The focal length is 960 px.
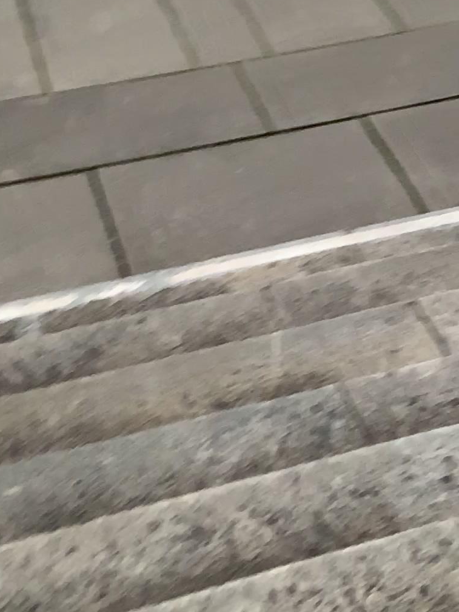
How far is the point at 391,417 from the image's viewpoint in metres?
2.65

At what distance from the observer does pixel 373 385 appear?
2.78 m

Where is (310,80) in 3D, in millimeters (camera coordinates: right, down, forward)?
(409, -1140, 4812)

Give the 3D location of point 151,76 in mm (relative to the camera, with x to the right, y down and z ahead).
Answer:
(-398, -1163, 4827)

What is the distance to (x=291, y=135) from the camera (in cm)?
445

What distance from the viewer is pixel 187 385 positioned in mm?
2918

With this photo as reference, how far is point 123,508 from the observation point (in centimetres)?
236

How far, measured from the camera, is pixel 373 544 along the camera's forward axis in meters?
2.07

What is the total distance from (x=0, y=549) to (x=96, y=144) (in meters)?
2.53

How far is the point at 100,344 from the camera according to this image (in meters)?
3.23

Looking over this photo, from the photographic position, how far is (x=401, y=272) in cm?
344

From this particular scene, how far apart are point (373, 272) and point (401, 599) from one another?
5.49 feet

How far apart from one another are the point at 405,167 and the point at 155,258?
1.24m

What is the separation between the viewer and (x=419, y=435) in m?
2.49

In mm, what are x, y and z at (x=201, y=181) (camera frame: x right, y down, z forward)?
(-125, -551, 4222)
